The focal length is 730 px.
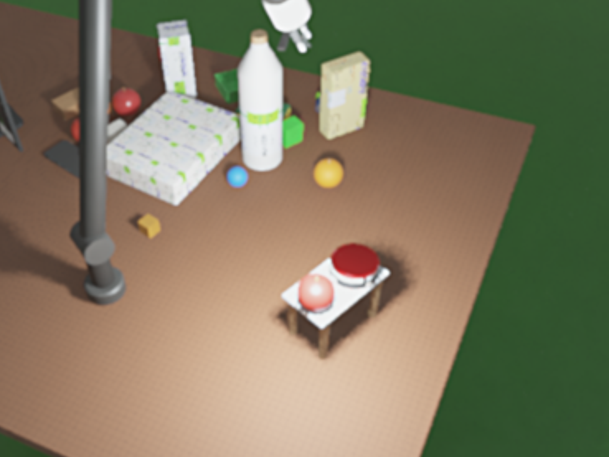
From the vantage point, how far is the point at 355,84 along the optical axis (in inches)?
65.70

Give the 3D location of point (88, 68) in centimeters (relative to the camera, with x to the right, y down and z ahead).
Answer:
(-31.8, -23.6, 107.4)

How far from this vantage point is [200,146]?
1.626m

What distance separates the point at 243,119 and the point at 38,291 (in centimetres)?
56.0

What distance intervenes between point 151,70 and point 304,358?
0.984m

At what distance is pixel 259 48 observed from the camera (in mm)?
1473

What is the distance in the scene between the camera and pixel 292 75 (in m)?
1.915

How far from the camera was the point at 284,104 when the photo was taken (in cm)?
177.2

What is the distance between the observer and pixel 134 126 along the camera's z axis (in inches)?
65.83

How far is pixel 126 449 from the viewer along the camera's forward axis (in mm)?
1170

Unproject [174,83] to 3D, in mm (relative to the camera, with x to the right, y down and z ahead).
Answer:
(-314, -348, 1767)

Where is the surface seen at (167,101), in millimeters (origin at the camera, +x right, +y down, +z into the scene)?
(-325, -300, 1738)

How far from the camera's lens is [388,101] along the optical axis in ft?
6.037

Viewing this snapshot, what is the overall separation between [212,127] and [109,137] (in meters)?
0.239

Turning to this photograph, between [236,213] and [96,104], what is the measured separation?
50.7cm

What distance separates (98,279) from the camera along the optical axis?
134.5 cm
